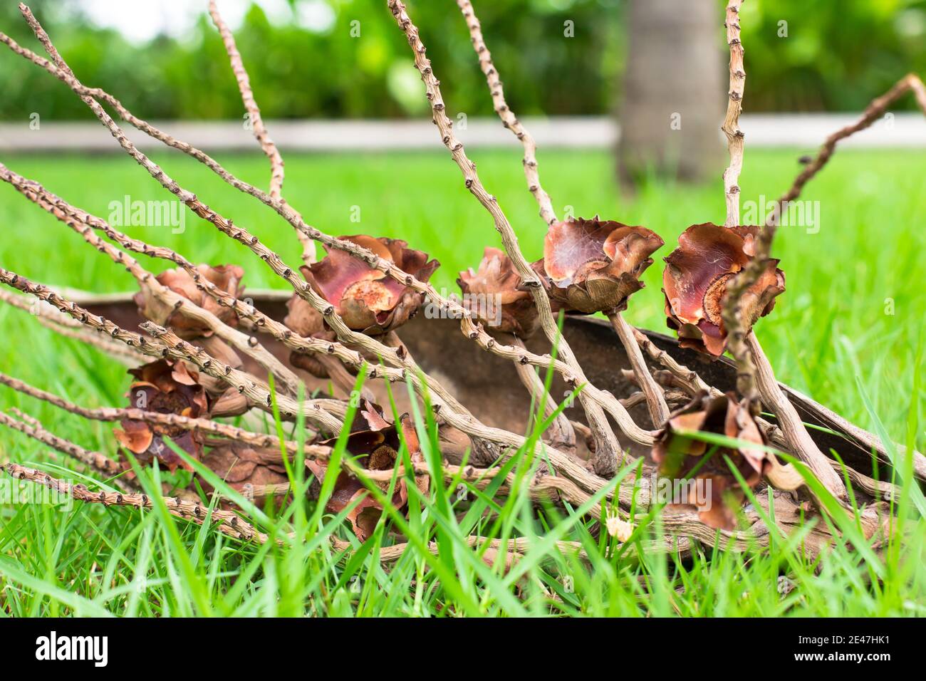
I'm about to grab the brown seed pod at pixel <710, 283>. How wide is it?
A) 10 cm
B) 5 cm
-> B)
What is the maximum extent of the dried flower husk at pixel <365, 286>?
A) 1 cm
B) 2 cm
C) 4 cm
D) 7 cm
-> D)
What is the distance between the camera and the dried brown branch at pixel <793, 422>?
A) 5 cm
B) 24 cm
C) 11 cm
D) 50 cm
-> D)
